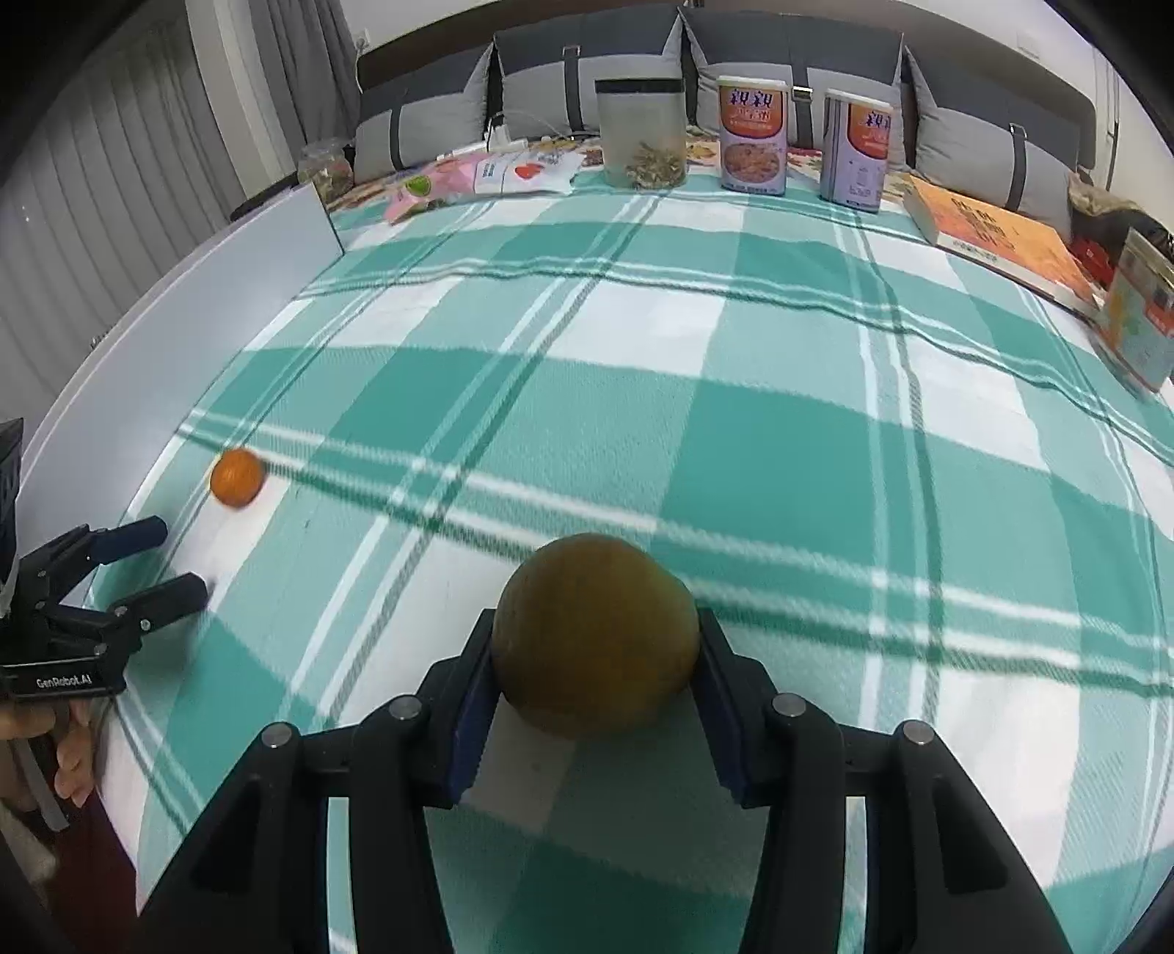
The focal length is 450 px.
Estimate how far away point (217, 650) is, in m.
0.135
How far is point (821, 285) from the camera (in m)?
0.218
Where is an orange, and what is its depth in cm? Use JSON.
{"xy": [238, 475], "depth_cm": 17.1}
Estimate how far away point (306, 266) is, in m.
0.341
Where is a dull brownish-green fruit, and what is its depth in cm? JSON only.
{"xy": [596, 637], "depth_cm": 8.6}
